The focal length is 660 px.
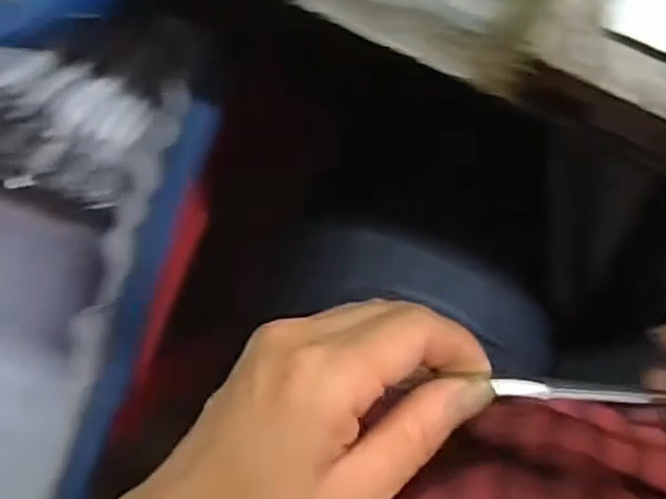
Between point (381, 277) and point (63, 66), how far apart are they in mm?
209

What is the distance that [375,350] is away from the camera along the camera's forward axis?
0.21 meters

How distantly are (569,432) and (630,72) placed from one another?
20.7 centimetres

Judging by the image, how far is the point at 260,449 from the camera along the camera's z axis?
0.20m

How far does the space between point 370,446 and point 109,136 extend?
22.9cm

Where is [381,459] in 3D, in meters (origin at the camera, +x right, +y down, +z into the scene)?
(0.017, 0.065, 0.217)

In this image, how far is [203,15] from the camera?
0.39 metres

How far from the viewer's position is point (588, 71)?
8.31 inches

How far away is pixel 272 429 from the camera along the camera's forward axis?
0.20 meters

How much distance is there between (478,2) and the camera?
0.774 ft

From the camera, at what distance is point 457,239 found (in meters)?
0.41

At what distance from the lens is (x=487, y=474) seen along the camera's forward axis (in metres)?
0.32

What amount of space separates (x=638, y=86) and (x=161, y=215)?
257 millimetres

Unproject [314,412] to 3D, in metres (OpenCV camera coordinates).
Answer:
(-0.004, 0.047, 0.203)

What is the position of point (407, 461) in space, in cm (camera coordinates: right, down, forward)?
(2.6, 6.7, 22.0)

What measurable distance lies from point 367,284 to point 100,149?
6.55 inches

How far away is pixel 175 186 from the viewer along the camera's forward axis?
368mm
